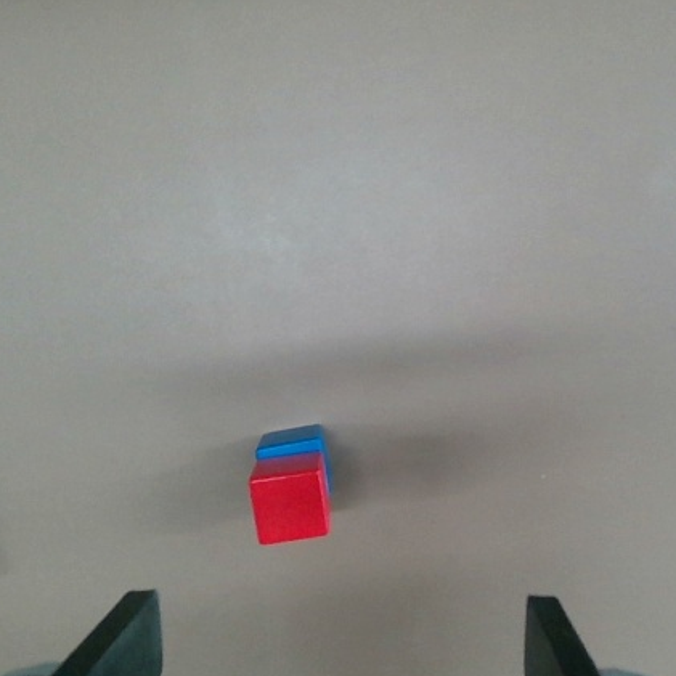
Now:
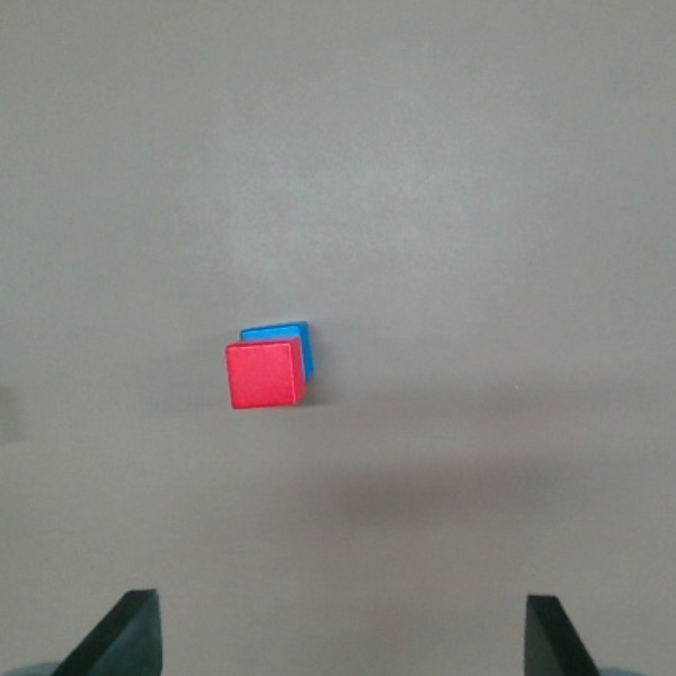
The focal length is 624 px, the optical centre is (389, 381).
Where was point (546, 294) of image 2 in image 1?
[572, 380]
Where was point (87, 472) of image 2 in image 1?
[85, 603]
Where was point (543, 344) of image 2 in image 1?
[571, 431]
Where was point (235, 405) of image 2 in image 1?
[262, 541]
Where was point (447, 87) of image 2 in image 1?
[461, 170]
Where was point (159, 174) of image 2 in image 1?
[150, 275]
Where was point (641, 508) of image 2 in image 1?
[674, 586]
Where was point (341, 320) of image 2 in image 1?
[359, 420]
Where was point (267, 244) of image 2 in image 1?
[274, 345]
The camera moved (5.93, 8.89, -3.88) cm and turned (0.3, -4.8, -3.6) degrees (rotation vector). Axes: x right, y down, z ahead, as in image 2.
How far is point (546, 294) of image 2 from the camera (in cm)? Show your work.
Same point in image 1: (572, 380)
Lens distortion: small
Corrected for the turn = (572, 380) rotated by (-0.3, 4.8, 3.6) degrees = (630, 397)
Shift in y = 397 - 294 = 103 px
Pixels from centre = 397 - 381 = 16 px
Depth = (focal length * move down - pixels from centre * move ahead) / shift = (624 * 8.89 - 16 * (-3.88)) / 103 = (5547.36 - (-62.08)) / 103 = 5609.44 / 103 = 54.5 cm
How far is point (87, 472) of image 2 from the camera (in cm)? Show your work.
Same point in image 1: (85, 603)
Lens distortion: small
Corrected for the turn = (85, 603) rotated by (-0.3, 4.8, 3.6) degrees = (134, 581)
Shift in y = 581 - 472 = 109 px
Pixels from centre = 581 - 381 = 200 px
Depth = (focal length * move down - pixels from centre * move ahead) / shift = (624 * 8.89 - 200 * (-3.88)) / 109 = (5547.36 - (-776)) / 109 = 6323.36 / 109 = 58.0 cm
